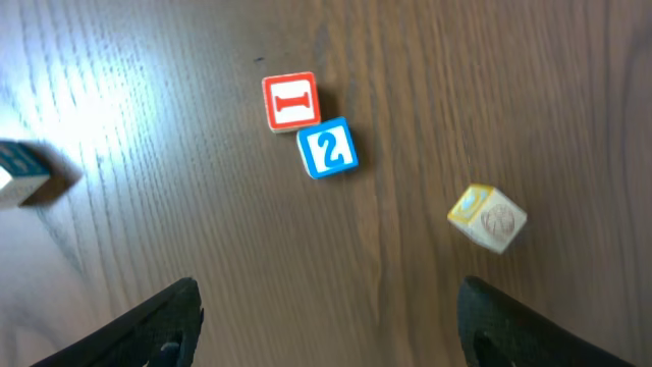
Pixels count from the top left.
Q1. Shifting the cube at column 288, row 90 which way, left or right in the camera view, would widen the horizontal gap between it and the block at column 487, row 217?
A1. left

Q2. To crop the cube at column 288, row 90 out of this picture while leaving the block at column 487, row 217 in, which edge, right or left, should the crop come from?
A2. left

